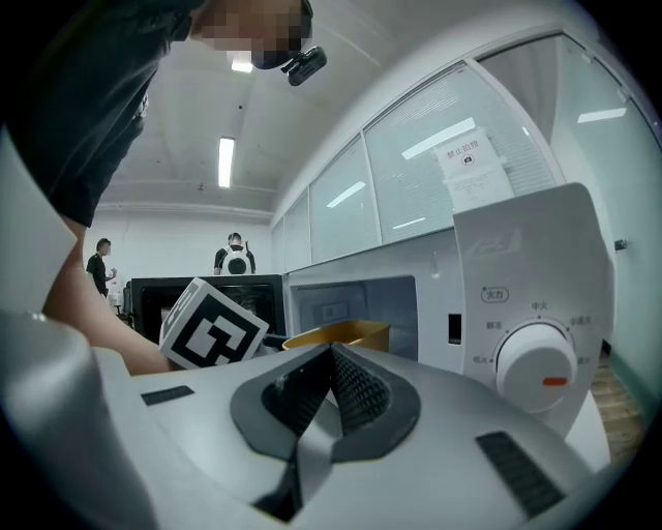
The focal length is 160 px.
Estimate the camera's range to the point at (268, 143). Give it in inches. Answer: Somewhere near 92.2 inches.
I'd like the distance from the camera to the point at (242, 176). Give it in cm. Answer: 303.1 centimetres, roughly.
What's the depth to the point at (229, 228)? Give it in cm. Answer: Its depth is about 325.9 centimetres.
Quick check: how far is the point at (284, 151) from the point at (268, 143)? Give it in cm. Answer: It comes to 36.0 centimetres.
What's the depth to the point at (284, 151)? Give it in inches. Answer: 102.1 inches from the camera.
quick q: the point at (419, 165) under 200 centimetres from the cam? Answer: Yep.
